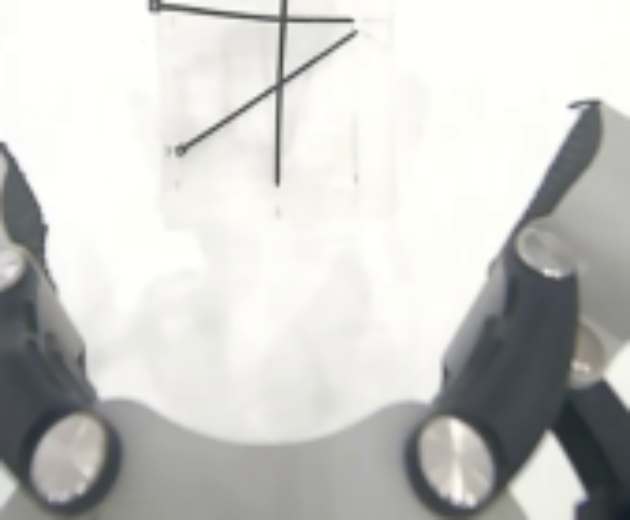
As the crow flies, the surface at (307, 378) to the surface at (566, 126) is 17 cm.
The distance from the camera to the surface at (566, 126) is 25 cm.
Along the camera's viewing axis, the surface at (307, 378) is 26 cm out.
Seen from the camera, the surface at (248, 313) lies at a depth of 24 cm.
